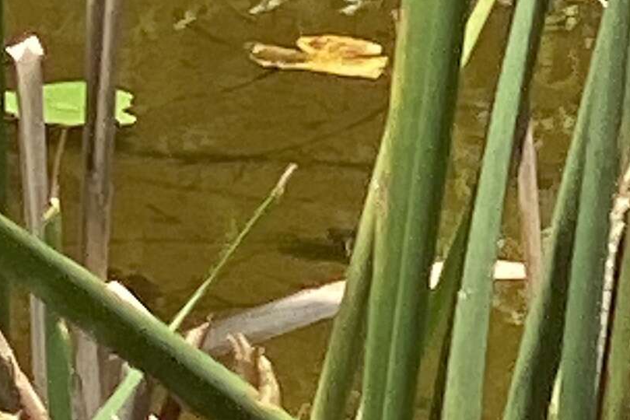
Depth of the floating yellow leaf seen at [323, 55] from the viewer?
1.92 metres

